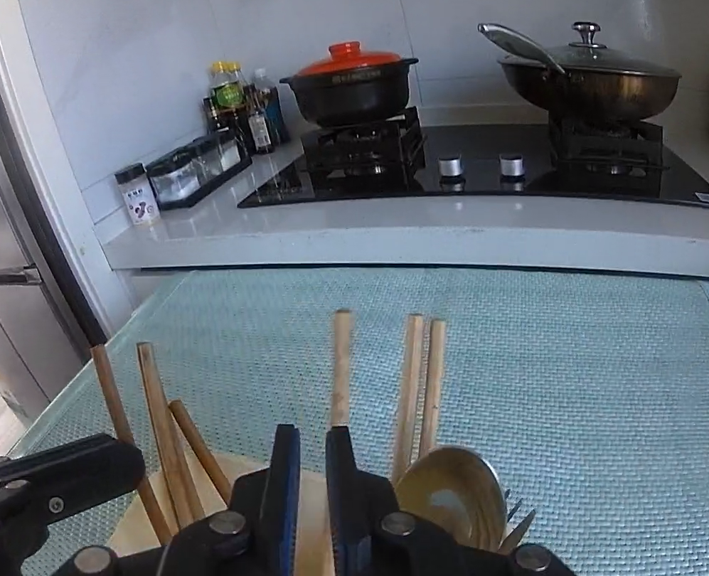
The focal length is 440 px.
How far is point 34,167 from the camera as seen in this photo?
1.786 feet

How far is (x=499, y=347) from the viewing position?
0.39m

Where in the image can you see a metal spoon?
(449, 498)

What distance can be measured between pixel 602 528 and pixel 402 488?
20.6 cm

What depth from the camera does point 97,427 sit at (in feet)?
1.25

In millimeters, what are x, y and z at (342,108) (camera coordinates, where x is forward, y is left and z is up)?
(698, 15, 304)

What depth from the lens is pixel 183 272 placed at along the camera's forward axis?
652 mm

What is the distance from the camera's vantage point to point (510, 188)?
1.774 ft

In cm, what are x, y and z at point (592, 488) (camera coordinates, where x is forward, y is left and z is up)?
(24.9, -17.1, -13.4)

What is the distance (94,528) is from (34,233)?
57.8 centimetres

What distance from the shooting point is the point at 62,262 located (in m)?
0.64

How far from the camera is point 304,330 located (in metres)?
0.47

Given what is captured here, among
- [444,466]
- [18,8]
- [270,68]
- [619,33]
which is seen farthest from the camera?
[270,68]

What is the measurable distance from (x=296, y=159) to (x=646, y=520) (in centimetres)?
85.9

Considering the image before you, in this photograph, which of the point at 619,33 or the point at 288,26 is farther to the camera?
the point at 288,26

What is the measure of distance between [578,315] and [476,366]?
129 millimetres

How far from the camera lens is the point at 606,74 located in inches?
18.53

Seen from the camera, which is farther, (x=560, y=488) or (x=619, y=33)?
(x=619, y=33)

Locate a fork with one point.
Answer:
(520, 529)
